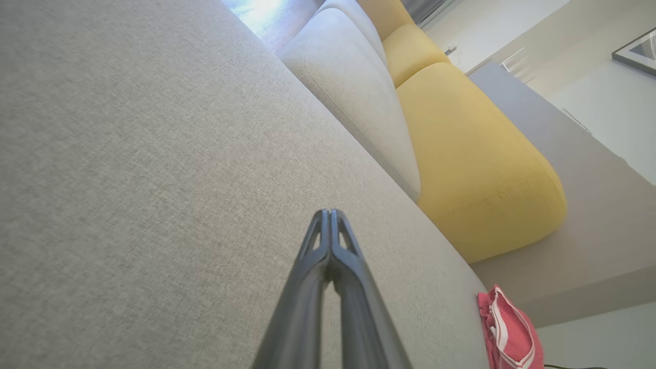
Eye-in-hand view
- Of the yellow cushion near (460, 169) and the surface at (379, 241), is the latter farther from the camera?
- No
- The surface at (425, 36) vs the surface at (111, 289): is the first one nearer the camera?
- No
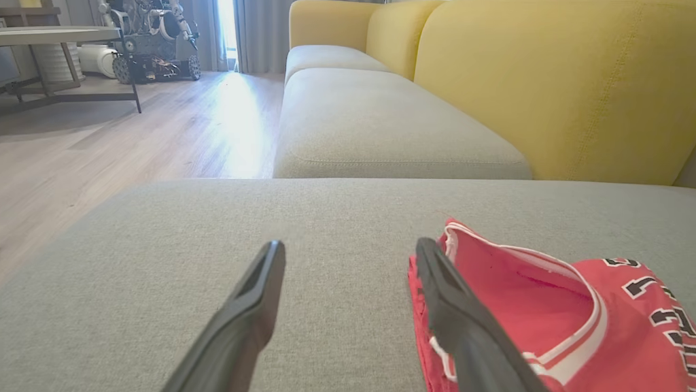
- Of the surface at (60, 52) and the jersey near (593, 342), is the latter farther from the camera?
- No
- The surface at (96, 1) vs the surface at (85, 33): is the first one nearer the camera?
- No
